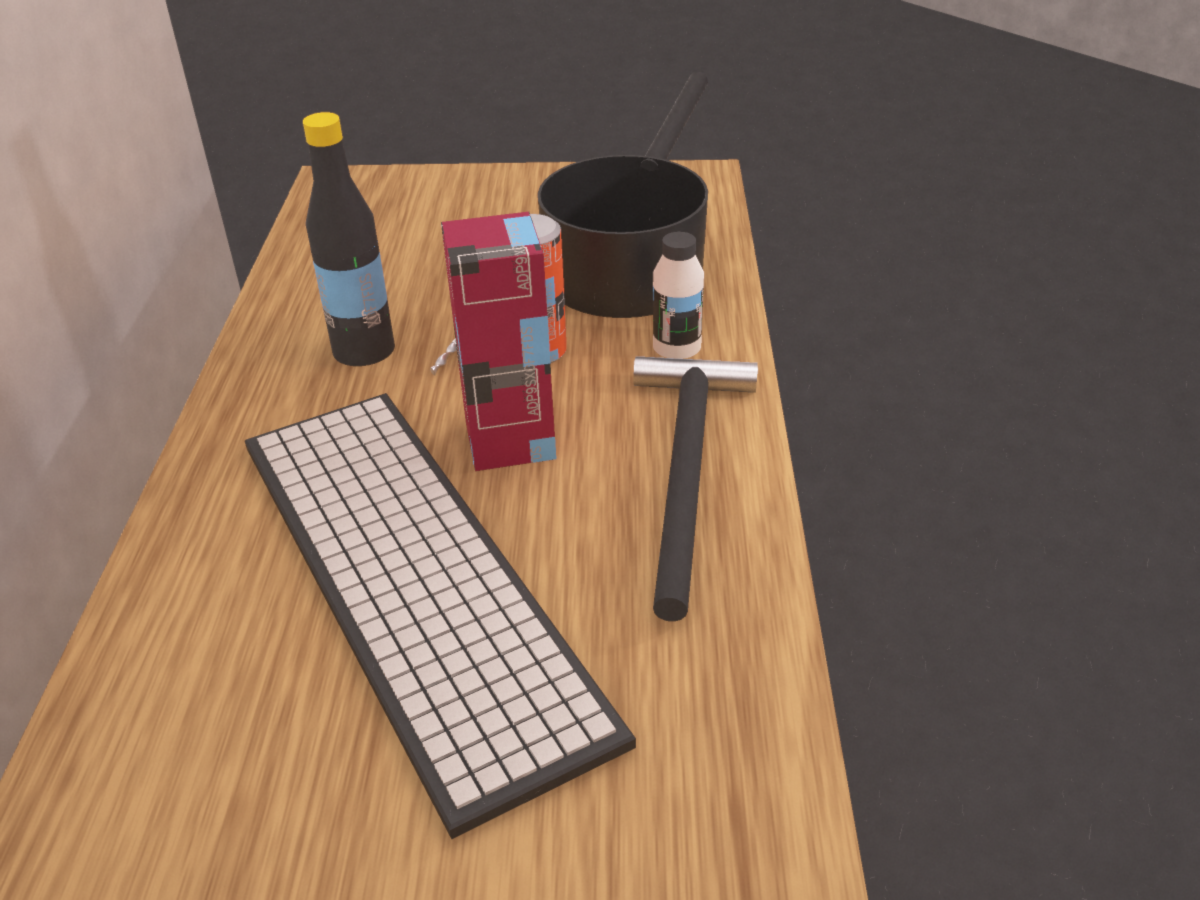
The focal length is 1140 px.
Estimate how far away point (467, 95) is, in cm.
351.2
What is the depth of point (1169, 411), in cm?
222.1
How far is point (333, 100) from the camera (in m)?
3.507
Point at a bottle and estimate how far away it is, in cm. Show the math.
Position in the image: (345, 251)
Edge pixels: (321, 113), (363, 365)
Size in pixels = √((363 − 321)² + (365 − 113)²) = 255 px
True size ≈ 23.4 cm
Distance = focal length × true size ÷ size in pixels = 1140 × 23.4 ÷ 255 = 104.6 cm
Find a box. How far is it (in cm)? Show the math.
Position in the image: (501, 338)
Edge pixels: (489, 216), (520, 464)
Size in pixels = √((520 − 489)² + (464 − 216)²) = 250 px
True size ≈ 20.8 cm
Distance = focal length × true size ÷ size in pixels = 1140 × 20.8 ÷ 250 = 94.8 cm
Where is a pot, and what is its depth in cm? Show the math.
Position in the image: (625, 205)
Edge pixels: (538, 194), (707, 194)
Size in pixels = 707 − 538 = 169 px
True size ≈ 17.2 cm
Distance = focal length × true size ÷ size in pixels = 1140 × 17.2 ÷ 169 = 116.0 cm
